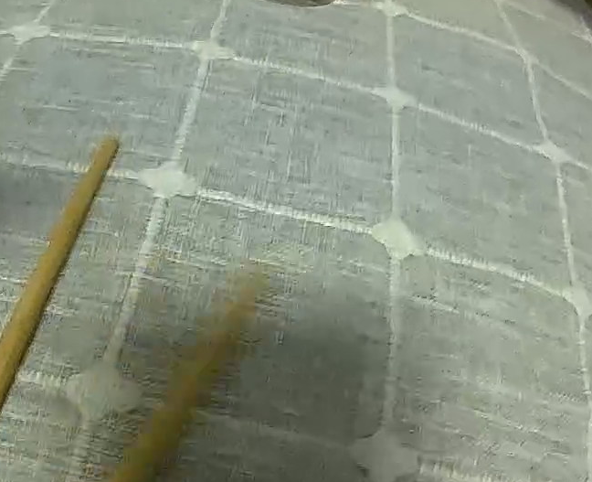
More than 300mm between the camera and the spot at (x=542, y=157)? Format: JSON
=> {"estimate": false}
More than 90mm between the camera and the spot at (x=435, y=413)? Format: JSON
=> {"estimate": true}
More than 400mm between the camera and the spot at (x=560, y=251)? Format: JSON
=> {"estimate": false}
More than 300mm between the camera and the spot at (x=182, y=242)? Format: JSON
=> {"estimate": false}
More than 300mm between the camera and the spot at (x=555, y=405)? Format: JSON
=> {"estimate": false}
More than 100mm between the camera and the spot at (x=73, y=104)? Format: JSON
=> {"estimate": true}
